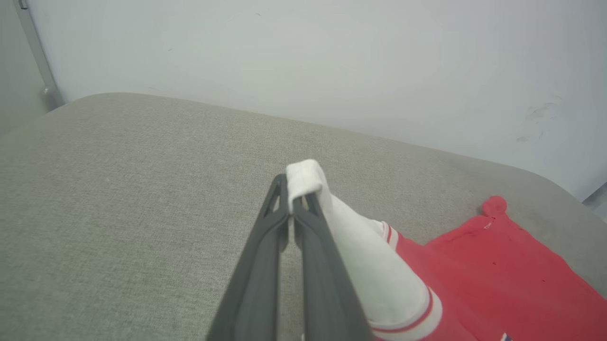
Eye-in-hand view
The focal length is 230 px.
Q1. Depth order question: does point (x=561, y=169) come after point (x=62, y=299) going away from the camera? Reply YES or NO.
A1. YES

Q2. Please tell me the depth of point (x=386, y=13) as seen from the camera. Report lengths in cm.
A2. 53.4 cm

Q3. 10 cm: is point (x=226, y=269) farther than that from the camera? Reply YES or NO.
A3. YES

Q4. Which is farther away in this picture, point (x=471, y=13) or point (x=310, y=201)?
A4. Point (x=471, y=13)

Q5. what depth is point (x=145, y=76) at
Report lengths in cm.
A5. 62.3 cm

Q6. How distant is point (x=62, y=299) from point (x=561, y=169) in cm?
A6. 128.1 cm

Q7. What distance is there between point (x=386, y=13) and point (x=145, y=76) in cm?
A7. 63.8 cm

